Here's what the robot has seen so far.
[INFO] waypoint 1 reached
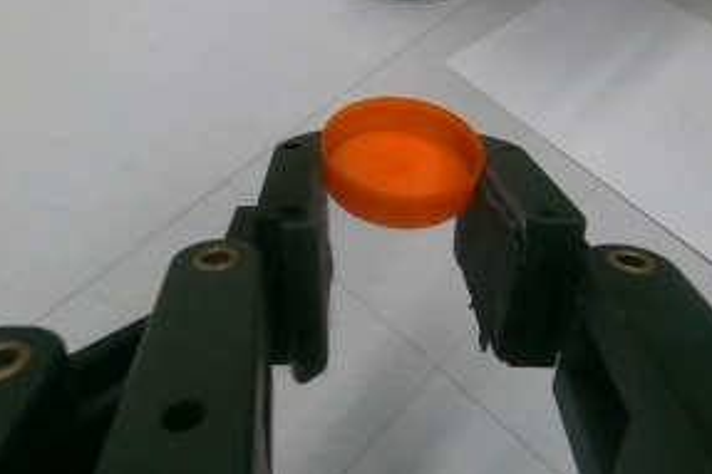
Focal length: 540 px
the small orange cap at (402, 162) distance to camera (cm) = 10.5
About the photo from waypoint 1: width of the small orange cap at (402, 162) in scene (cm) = 3.1
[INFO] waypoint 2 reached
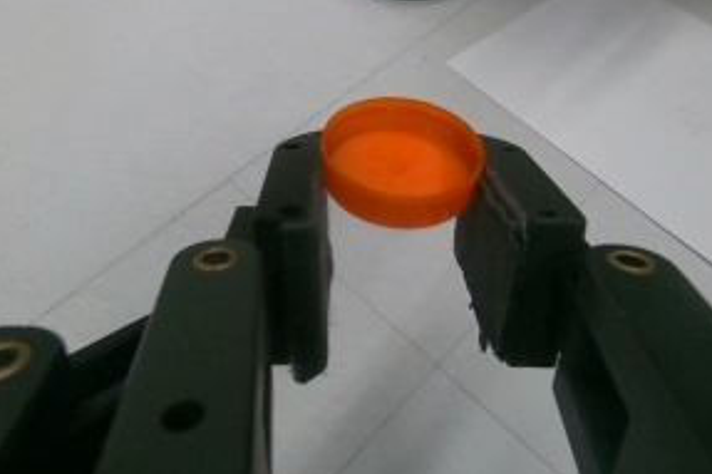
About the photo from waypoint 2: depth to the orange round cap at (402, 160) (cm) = 10.5
